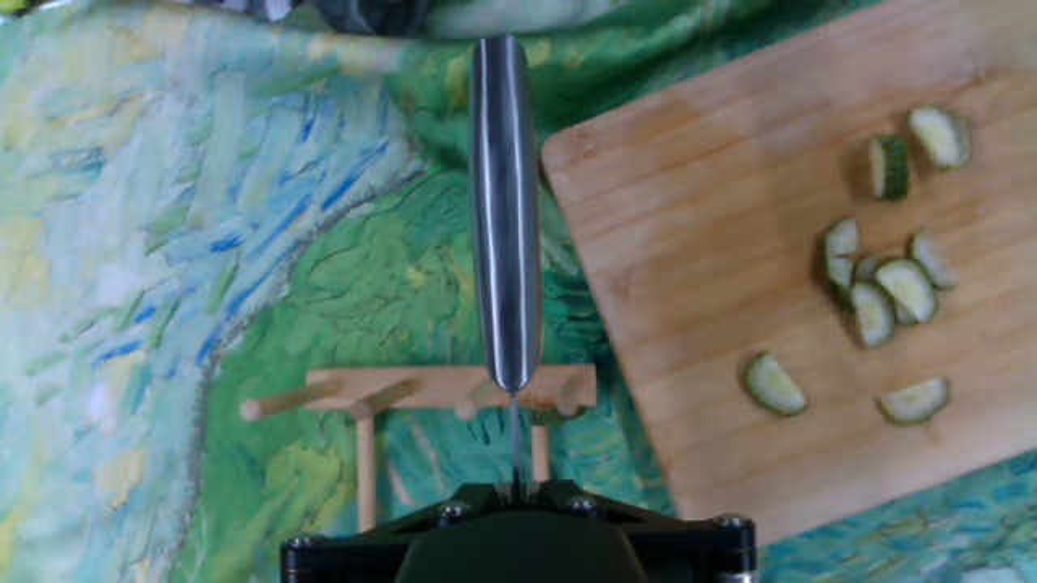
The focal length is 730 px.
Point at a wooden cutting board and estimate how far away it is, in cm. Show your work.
Position in the image: (707, 178)
Edge pixels: (776, 45), (940, 482)
Apparent size = √((940 - 776)² + (482 - 45)²) = 467 px
Physical size ≈ 23.7 cm
Depth = focal length · physical size / apparent size = 730 · 23.7 / 467 = 37.0 cm
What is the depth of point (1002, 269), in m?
0.370
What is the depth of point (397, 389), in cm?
37.5
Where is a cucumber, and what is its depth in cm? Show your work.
Position in the image: (909, 405)
Edge pixels: (884, 414), (950, 392)
Apparent size = √((950 - 884)² + (414 - 392)²) = 70 px
Physical size ≈ 3.4 cm
Depth = focal length · physical size / apparent size = 730 · 3.4 / 70 = 35.5 cm
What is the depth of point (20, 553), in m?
0.420
